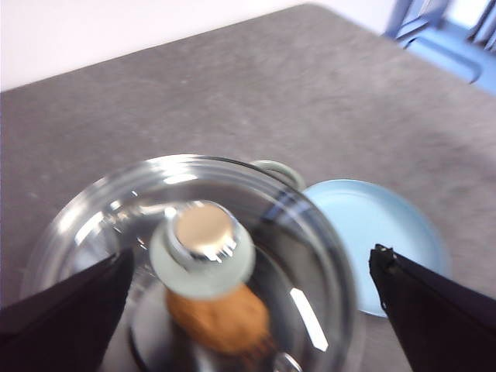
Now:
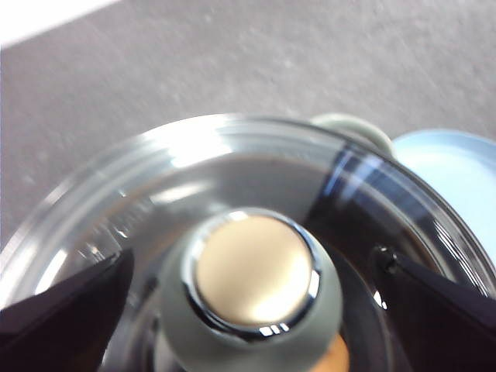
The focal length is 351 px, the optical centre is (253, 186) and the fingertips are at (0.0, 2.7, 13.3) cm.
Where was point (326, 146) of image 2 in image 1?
[259, 180]
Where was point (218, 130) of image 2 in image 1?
[188, 163]
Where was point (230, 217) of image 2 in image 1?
[195, 204]
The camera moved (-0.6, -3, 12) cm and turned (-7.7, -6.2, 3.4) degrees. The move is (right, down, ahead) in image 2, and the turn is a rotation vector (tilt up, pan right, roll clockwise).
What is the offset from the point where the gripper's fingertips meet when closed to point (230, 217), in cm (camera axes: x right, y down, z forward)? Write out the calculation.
Same point in image 1: (195, 204)
Lens distortion: small
With the camera's turn undone = (195, 204) rotated by (7.7, 6.2, -3.4) degrees = (233, 159)
Disparity in y = 159 − 217 = -58 px
Pixels from centre = 159 − 186 = -27 px
Depth = (focal length × move down − pixels from centre × move ahead) ÷ disparity = (351 × (-3) − (-27) × 12) ÷ (-58) = (-1053 − (-324)) ÷ (-58) = -729 ÷ (-58) = 12.6 cm
Right of the camera = (x − centre x) × depth ÷ focal length = (230 − 253) × 12.6 ÷ 351 = -0.8 cm
Down from the camera = (y − centre y) × depth ÷ focal length = (217 − 186) × 12.6 ÷ 351 = 1.1 cm
Offset = (right, down, depth) − fingertips = (-0.8, 1.1, 12.6) − (0.0, 2.7, 13.3) = (-0.8, -1.6, -0.7) cm
Between the fingers? maybe
